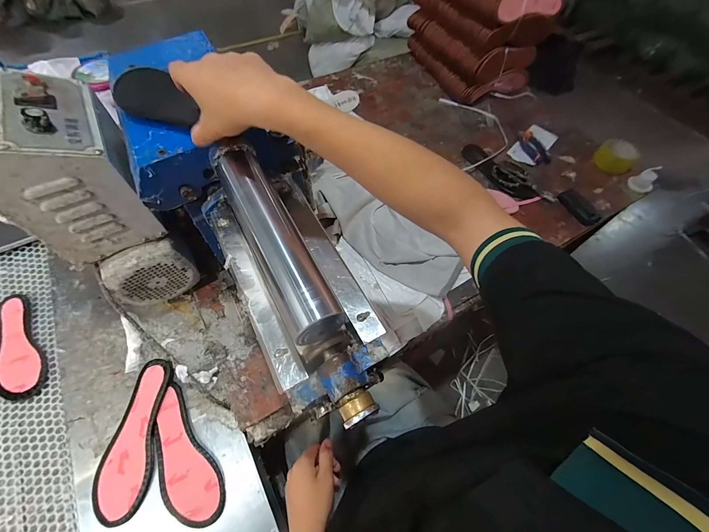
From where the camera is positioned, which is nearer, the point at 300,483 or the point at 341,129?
the point at 341,129

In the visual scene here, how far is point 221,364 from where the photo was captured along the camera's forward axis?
558mm

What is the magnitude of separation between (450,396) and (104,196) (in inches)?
51.86

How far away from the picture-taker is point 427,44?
110.6cm

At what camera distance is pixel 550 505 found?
0.181 metres

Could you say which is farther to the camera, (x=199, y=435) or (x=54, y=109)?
(x=199, y=435)

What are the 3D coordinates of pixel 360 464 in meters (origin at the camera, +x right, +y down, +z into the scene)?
(0.012, 0.375, 0.574)

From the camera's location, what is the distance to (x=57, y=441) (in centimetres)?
53.6

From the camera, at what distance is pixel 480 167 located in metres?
0.878

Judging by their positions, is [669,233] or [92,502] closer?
[92,502]

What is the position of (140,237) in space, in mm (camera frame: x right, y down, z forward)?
(-354, -47, 503)

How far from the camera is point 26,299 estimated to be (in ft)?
2.146

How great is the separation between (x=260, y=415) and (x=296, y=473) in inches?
4.50

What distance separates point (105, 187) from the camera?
1.356 feet

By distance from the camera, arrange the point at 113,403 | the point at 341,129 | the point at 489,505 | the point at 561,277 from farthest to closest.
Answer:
the point at 113,403 > the point at 341,129 > the point at 561,277 > the point at 489,505

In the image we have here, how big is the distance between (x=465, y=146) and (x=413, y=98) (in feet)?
0.953

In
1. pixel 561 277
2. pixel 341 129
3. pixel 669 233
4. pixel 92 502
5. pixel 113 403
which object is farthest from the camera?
pixel 669 233

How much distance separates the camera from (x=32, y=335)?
24.49 inches

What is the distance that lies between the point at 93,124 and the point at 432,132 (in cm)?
85.1

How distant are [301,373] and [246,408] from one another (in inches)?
10.71

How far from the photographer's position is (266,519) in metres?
0.466

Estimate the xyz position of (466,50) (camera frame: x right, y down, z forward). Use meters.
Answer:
(0.353, -0.677, 0.959)

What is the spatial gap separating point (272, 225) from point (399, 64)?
1148 millimetres
